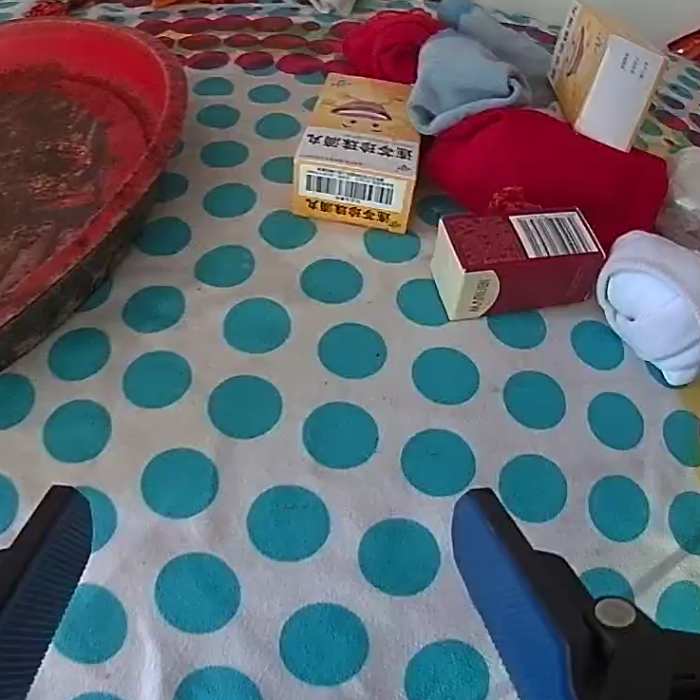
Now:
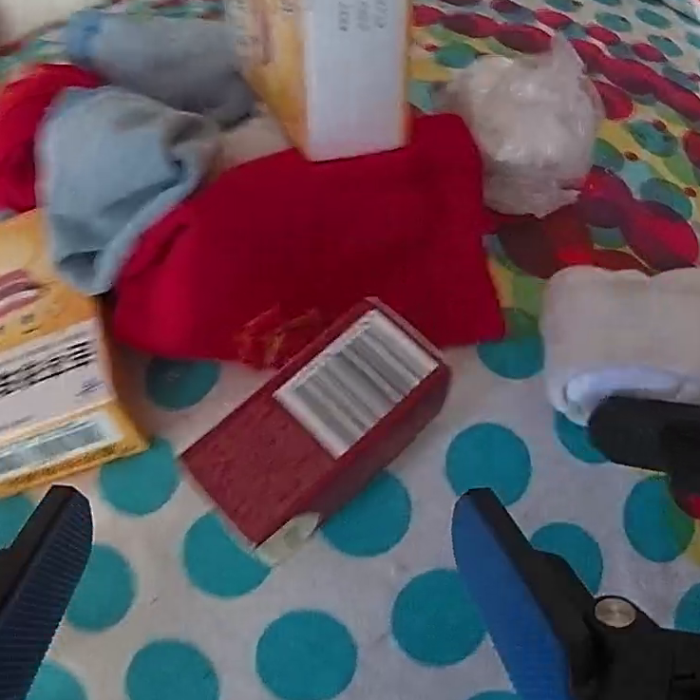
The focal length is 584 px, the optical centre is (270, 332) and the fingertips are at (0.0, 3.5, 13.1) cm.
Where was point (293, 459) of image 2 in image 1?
[505, 246]
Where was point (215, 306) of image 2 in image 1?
[491, 171]
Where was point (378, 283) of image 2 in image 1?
[583, 207]
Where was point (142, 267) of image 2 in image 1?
[459, 134]
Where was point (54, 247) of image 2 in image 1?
[413, 96]
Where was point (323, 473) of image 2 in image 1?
[518, 259]
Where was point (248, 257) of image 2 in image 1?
[523, 153]
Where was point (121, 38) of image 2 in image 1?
[480, 23]
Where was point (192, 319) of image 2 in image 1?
[474, 173]
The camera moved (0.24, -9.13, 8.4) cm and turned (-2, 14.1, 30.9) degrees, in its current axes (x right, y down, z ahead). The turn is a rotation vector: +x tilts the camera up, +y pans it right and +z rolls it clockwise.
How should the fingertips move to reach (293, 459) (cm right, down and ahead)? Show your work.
Match in image 1: (505, 246)
Lens distortion: significant, but it mostly cancels in the depth
With the camera's turn undone = (505, 246) rotated by (2, -14.1, -30.9) degrees = (280, 164)
Shift in y = 164 - 459 = -295 px
Pixels from centre = 164 - 332 = -168 px
Depth = (focal length * move down - pixels from centre * move ahead) / shift = (584 * (-9.13) - (-168) * 8.4) / (-295) = (-5331.92 - (-1411.2)) / (-295) = -3920.72 / (-295) = 13.3 cm
Right of the camera = (x - centre x) * depth / focal length = (293 - 270) * 13.3 / 584 = 0.5 cm
Down from the camera = (y - centre y) * depth / focal length = (459 - 332) * 13.3 / 584 = 2.9 cm
From the fingertips = (right, down, depth) - fingertips = (0.5, 2.9, 13.3) - (0.0, 3.5, 13.1) = (0.5, -0.6, 0.2) cm
Between the fingers? yes
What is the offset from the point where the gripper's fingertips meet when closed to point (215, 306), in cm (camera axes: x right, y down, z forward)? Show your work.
Match in image 1: (491, 171)
Lens distortion: too large to triangulate
Estimated depth ~ 14.6 cm
Right of the camera = (x - centre x) * depth / focal length = (215 - 270) * 14.6 / 584 = -1.4 cm
Down from the camera = (y - centre y) * depth / focal length = (306 - 332) * 14.6 / 584 = -0.6 cm
From the fingertips = (right, down, depth) - fingertips = (-1.4, -0.6, 14.6) - (0.0, 3.5, 13.1) = (-1.4, -4.1, 1.5) cm
Between the fingers? no
